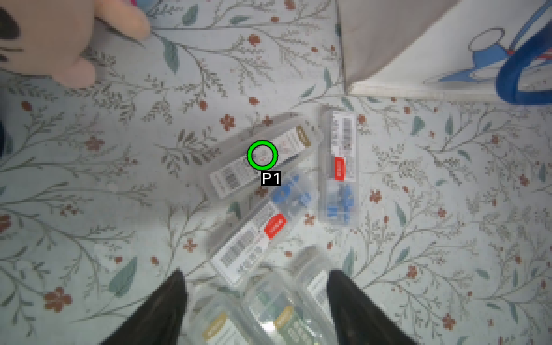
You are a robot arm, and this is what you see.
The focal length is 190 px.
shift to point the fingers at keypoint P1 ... Left: 0.000m / up: 0.007m.
